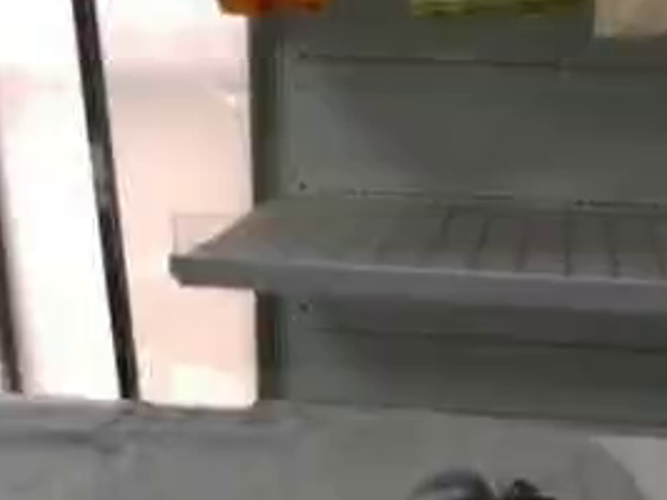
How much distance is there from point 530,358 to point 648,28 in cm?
61.8

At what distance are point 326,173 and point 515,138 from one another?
30.8 centimetres

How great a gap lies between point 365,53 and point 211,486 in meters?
1.01

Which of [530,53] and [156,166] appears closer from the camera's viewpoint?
[530,53]

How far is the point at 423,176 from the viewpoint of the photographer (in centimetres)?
132.2

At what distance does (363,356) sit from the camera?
4.572ft

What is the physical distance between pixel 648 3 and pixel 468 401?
73.8 centimetres

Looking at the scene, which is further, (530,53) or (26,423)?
(530,53)

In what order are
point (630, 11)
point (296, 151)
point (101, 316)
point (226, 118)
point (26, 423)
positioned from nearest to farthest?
point (26, 423)
point (630, 11)
point (296, 151)
point (226, 118)
point (101, 316)

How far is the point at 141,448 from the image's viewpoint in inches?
17.12

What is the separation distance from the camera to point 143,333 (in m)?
1.78

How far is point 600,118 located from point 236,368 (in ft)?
2.94

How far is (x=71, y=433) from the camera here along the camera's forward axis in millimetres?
456

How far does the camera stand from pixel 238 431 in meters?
0.45

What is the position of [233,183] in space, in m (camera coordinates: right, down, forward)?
(-0.177, -0.119, 1.624)

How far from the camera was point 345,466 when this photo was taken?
404mm

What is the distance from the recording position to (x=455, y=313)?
1323mm

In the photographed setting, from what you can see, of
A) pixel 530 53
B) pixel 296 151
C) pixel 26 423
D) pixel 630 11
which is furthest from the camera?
pixel 296 151

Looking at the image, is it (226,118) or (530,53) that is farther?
(226,118)

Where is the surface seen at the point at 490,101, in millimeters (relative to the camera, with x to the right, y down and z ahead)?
(242, -225, 1266)

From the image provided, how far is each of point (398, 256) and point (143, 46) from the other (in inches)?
32.81

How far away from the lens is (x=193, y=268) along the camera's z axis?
3.475 feet

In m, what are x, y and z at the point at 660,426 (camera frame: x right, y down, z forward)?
(0.533, 0.285, 1.268)
